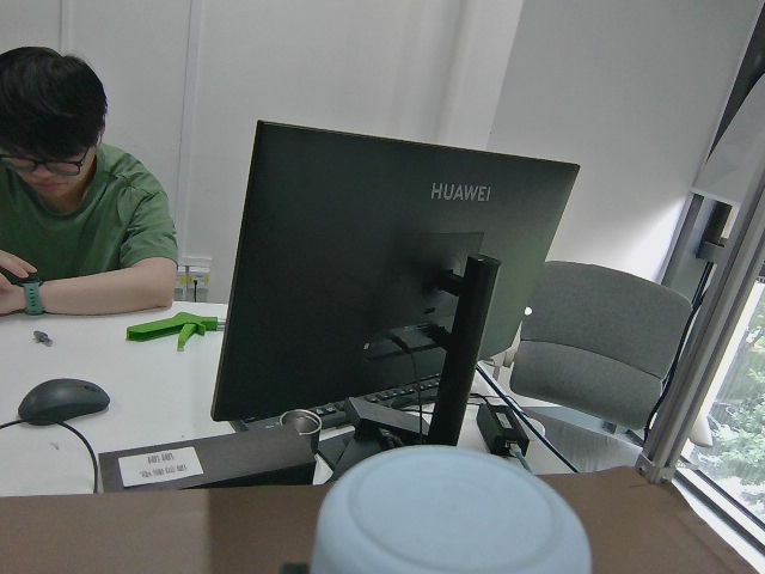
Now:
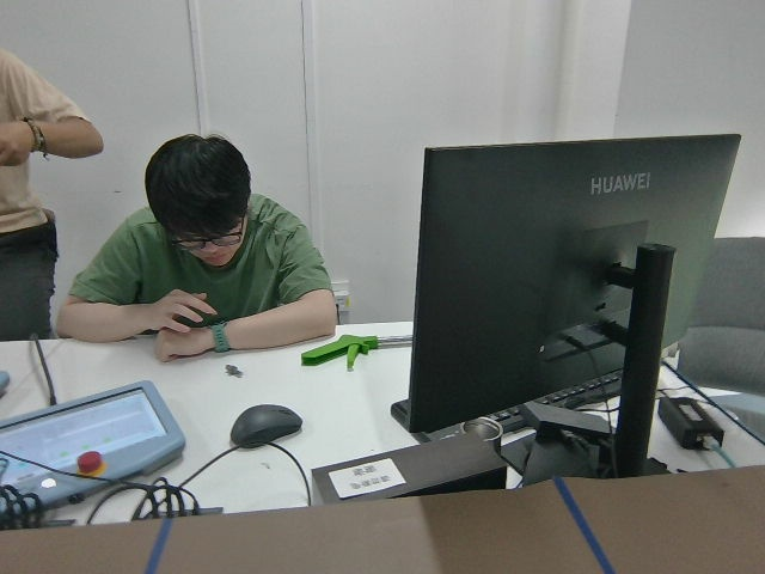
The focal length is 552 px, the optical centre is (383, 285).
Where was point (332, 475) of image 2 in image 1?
[122, 461]
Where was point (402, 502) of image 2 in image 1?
[188, 494]
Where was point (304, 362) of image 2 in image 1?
[129, 337]
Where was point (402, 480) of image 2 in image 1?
[200, 470]
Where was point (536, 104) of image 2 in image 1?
[420, 109]
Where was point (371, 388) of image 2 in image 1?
[198, 370]
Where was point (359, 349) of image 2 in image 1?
[194, 329]
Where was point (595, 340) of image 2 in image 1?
[423, 343]
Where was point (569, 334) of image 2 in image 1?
[396, 334]
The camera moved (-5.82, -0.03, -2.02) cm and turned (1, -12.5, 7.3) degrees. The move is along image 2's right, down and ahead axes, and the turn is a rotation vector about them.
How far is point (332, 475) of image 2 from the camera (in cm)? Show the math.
In image 1: (122, 461)
Lens distortion: small
Without the rotation = (122, 461) rotated by (-1, 12.5, -7.3) degrees = (279, 482)
Parallax in x = 279 - 332 = -53 px
Pixels from centre = 279 - 383 = -104 px
Depth = (focal length * move right - pixels from centre * move ahead) / parallax = (552 * (-5.82) - (-104) * (-2.02)) / (-53) = (-3212.64 - 210.08) / (-53) = -3422.72 / (-53) = 64.6 cm
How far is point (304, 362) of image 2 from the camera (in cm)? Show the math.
In image 1: (129, 337)
Lens distortion: small
Without the rotation = (129, 337) rotated by (-1, 12.5, -7.3) degrees = (271, 365)
Parallax in x = 271 - 304 = -33 px
Pixels from centre = 271 - 383 = -112 px
Depth = (focal length * move right - pixels from centre * move ahead) / parallax = (552 * (-5.82) - (-112) * (-2.02)) / (-33) = (-3212.64 - 226.24) / (-33) = -3438.88 / (-33) = 104.2 cm
